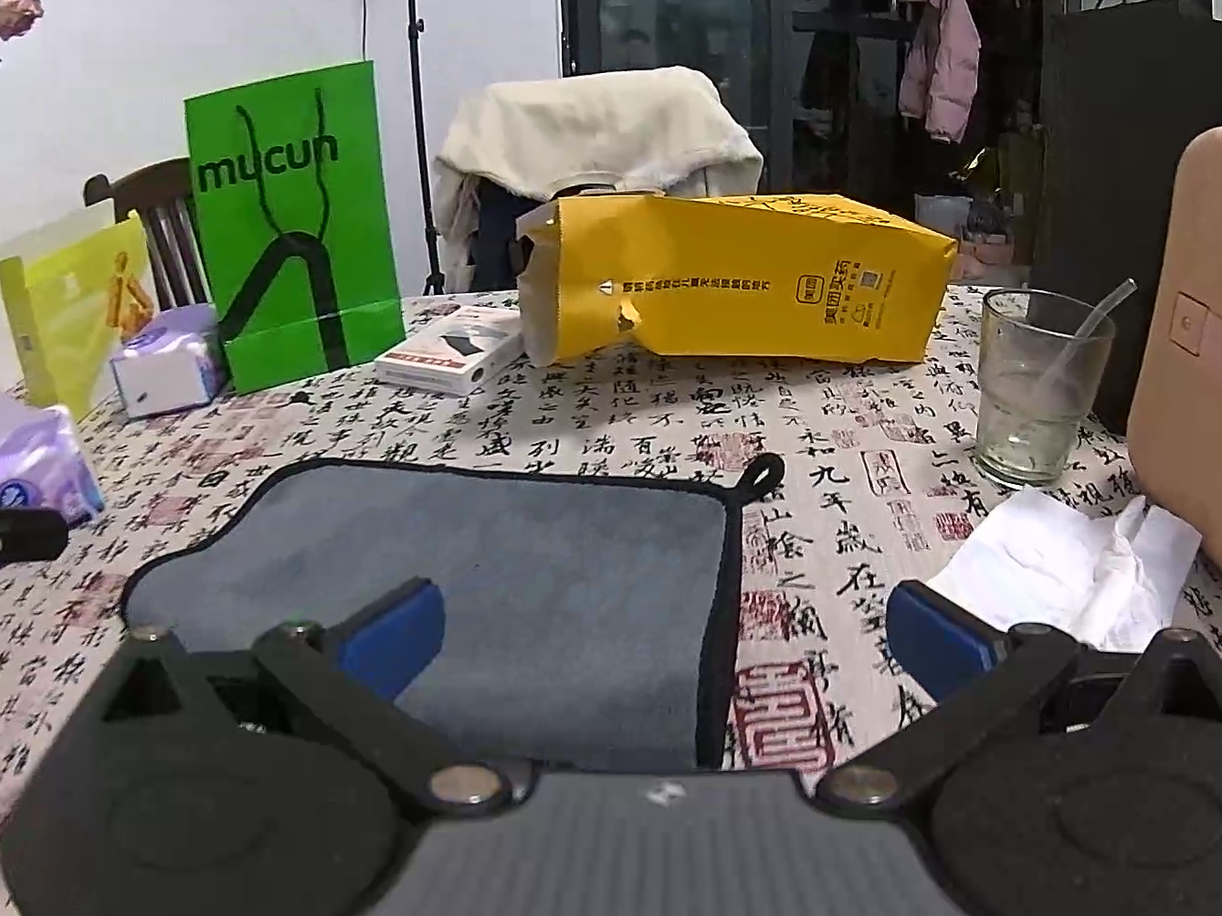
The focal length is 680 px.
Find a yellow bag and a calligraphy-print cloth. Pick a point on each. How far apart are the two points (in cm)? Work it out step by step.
Yellow bag: at (744, 275), depth: about 45.7 cm
Calligraphy-print cloth: at (881, 493), depth: about 38.3 cm
Gap in the image plane: about 16.0 cm
Depth gap = 45.7 - 38.3 = 7.4 cm
Distance = sqrt(gap in the image plane^2 + depth gap^2) = sqrt(16.0^2 + 7.4^2) = 17.6 cm
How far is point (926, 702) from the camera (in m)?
0.246
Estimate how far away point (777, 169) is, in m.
2.065
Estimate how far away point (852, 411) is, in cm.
47.2
